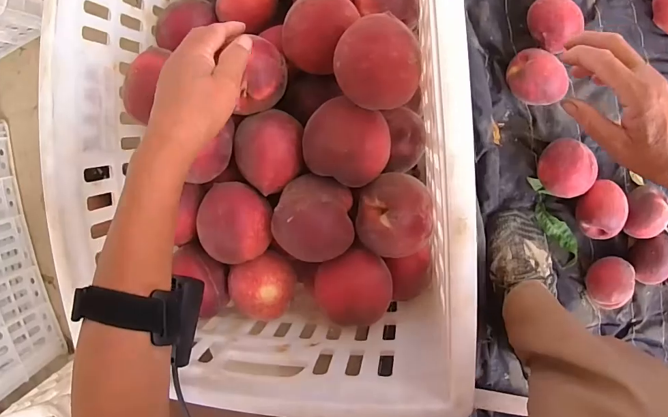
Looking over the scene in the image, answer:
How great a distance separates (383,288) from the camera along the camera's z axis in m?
0.40

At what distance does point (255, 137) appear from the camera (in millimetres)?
374

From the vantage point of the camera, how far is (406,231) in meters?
0.36

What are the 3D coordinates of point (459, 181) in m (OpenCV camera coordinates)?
(0.075, -0.016, 0.241)

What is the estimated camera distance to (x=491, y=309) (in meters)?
0.57

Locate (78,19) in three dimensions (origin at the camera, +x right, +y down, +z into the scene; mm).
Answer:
(-242, -165, 305)

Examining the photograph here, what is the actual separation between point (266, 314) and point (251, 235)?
86 mm

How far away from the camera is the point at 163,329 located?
0.24 m

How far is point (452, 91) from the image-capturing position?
23.3 cm

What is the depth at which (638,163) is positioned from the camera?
23.6 cm

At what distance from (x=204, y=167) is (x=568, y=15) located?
455mm

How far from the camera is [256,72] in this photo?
35.9 centimetres

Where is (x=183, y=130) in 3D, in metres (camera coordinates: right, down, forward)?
(-0.099, -0.049, 0.259)

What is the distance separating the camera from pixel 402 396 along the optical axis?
29.1cm
